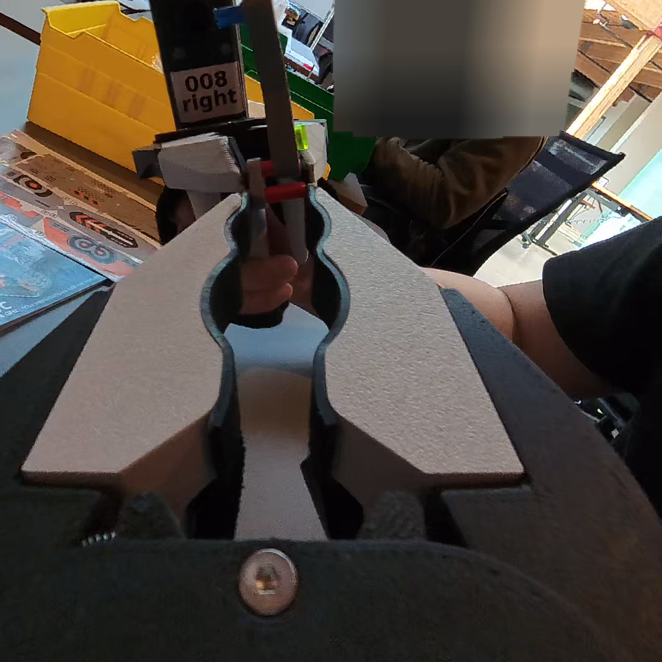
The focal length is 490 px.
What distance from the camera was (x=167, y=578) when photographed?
0.055 meters

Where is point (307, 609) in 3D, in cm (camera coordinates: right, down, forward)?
(-0.3, 2.6, 5.4)

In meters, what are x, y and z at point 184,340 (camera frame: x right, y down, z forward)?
(-0.025, 0.001, 0.084)

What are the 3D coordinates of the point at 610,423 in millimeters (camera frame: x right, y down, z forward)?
(733, 218, 1469)

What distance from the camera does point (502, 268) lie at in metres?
4.228

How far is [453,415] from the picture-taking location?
0.077m

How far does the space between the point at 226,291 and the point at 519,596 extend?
0.069 meters

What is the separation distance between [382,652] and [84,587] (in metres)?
0.030

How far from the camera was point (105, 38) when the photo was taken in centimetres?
51.7

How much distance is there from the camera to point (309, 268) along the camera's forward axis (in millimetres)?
306

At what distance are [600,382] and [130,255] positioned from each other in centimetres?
38.5

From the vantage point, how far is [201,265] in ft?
0.324

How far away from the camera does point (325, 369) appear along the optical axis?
81 mm

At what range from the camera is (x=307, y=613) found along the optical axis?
0.054 meters

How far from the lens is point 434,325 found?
3.55 inches
